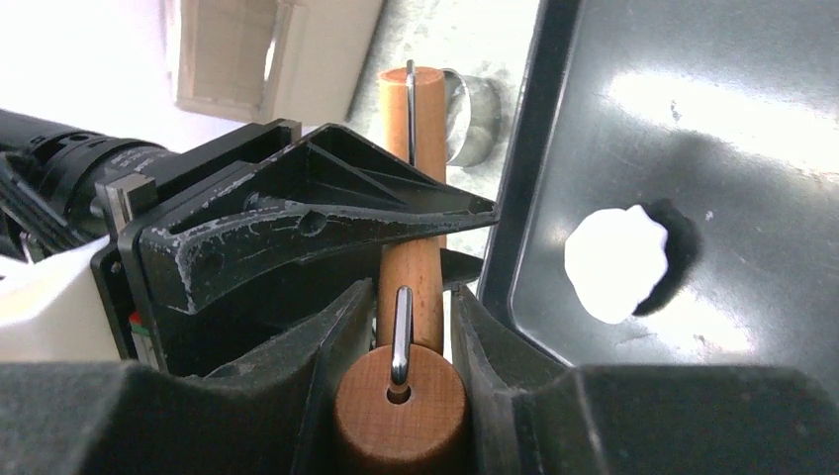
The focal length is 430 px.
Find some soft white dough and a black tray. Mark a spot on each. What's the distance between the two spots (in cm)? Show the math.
Soft white dough: pixel (615, 257), depth ≈ 24.5 cm
Black tray: pixel (677, 121), depth ≈ 23.7 cm
Gap across the image ≈ 8.2 cm
Depth gap = 24.5 - 23.7 = 0.8 cm
Total distance = √(gap across the image² + depth gap²) = √(8.2² + 0.8²) = 8.2 cm
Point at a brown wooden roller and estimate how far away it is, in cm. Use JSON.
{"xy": [412, 257], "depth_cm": 15.5}
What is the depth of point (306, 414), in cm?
7.5
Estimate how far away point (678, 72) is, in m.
0.235
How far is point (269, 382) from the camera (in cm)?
6.1
